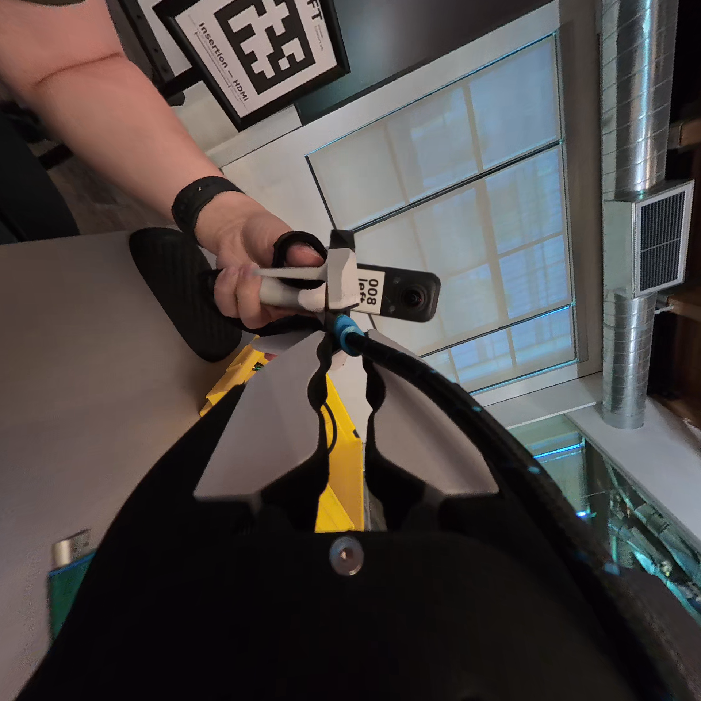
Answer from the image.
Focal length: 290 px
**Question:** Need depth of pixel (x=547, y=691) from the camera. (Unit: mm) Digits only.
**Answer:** 37

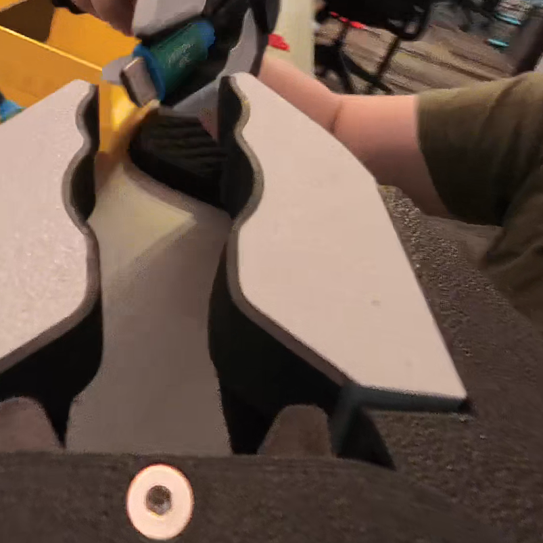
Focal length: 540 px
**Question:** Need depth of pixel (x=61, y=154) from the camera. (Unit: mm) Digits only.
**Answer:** 92

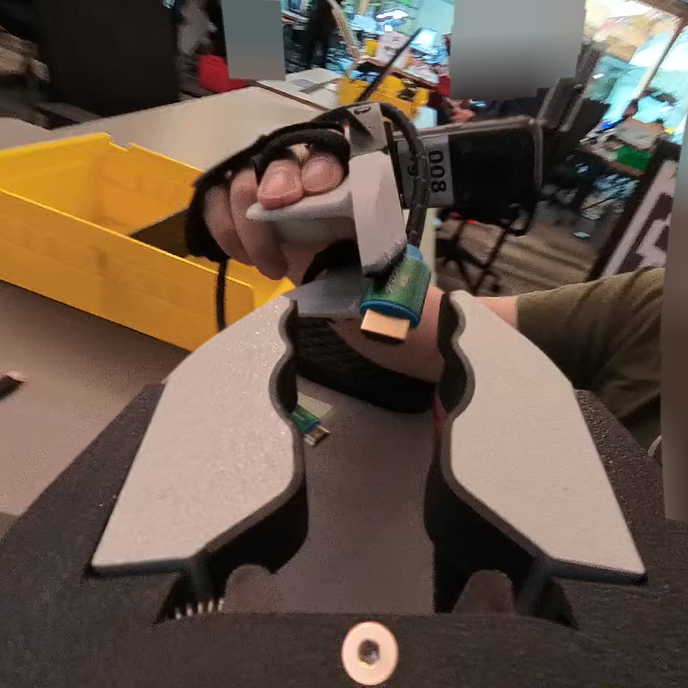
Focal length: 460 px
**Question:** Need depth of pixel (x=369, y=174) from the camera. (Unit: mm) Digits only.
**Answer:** 162

